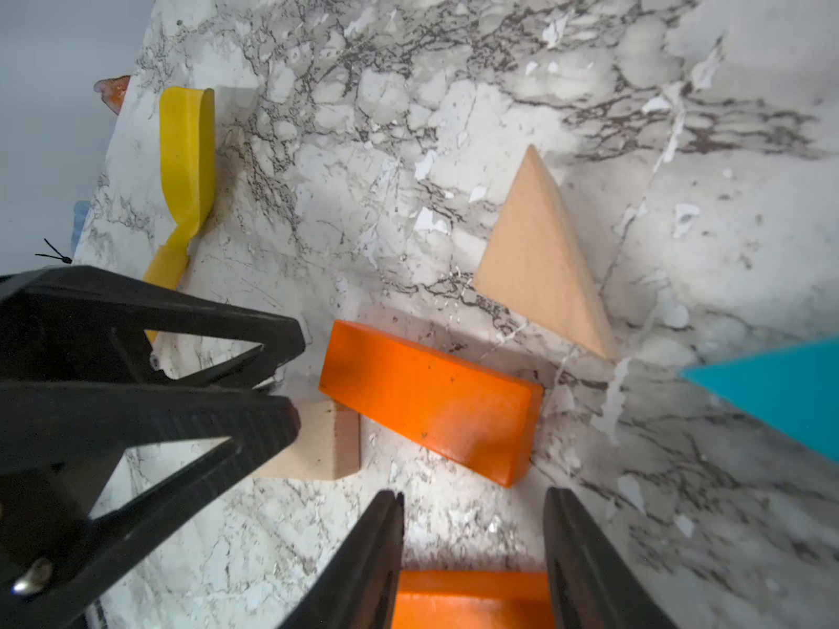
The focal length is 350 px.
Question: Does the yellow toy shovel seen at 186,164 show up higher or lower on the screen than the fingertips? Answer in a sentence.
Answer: The yellow toy shovel seen at 186,164 is higher in the picture.

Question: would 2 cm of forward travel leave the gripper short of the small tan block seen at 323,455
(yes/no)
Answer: yes

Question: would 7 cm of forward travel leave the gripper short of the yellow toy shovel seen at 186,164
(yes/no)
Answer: yes

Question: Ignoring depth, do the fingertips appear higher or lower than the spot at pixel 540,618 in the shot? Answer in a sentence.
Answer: The fingertips are higher in the shot.

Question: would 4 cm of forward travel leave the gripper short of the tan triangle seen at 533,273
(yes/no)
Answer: no

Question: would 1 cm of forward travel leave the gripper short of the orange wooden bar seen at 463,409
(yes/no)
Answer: yes

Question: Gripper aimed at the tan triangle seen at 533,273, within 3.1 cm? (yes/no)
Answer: no

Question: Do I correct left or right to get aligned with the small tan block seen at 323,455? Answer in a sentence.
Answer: Relative to my fingers, the small tan block seen at 323,455 is on my left.

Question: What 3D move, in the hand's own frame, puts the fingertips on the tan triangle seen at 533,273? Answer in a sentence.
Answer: Go 1.7 cm to the right, 5.6 cm up and 2.2 cm forward.

